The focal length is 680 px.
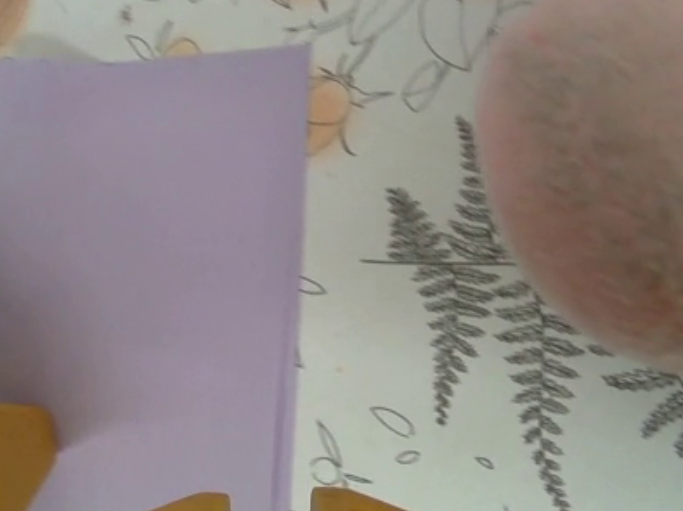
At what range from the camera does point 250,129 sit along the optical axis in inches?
6.22

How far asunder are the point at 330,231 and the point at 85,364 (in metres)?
0.08

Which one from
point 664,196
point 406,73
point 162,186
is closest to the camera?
point 664,196

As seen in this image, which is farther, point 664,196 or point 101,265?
point 101,265

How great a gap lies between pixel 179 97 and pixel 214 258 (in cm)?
4.1

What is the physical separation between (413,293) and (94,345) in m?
0.09

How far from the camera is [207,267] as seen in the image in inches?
6.47

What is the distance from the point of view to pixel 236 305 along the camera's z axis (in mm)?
162

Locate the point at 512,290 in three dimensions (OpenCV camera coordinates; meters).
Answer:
(0.033, 0.007, 0.136)

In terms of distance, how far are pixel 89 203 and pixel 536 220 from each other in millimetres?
144

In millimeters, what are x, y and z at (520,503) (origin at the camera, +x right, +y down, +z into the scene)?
(35, 49, 137)

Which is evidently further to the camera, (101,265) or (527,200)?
(101,265)

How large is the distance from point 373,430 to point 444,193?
0.173ft

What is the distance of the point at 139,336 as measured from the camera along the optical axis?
0.572 feet

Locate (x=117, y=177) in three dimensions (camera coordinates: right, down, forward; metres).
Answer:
(-0.059, -0.021, 0.175)

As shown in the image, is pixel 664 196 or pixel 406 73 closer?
pixel 664 196

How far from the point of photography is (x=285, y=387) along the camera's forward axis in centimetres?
15.7

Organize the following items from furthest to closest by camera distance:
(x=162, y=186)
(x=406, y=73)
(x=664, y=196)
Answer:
(x=162, y=186) → (x=406, y=73) → (x=664, y=196)

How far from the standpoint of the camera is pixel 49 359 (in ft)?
0.62

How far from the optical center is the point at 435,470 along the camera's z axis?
14.3cm

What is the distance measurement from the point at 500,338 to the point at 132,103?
10.7cm

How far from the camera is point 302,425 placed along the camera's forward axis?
156mm

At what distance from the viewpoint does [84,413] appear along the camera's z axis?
0.18 meters
